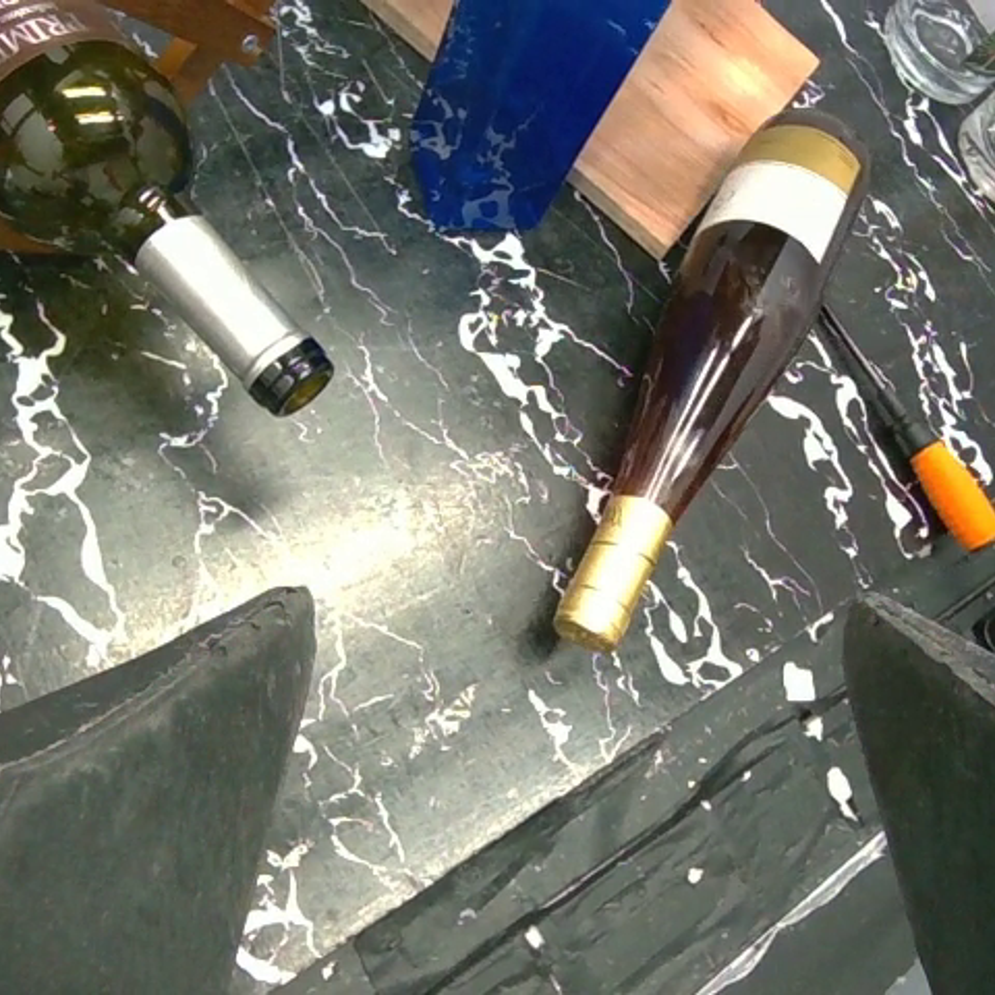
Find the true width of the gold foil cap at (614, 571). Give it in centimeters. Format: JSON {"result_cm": 2.7}
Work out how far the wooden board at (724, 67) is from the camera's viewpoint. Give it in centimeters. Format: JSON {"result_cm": 55.3}
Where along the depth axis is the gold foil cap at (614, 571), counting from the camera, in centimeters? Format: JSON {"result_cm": 36.6}
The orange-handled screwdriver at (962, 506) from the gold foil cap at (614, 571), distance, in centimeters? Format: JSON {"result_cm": 23.5}
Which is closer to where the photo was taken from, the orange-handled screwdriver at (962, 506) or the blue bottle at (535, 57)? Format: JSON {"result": "blue bottle"}
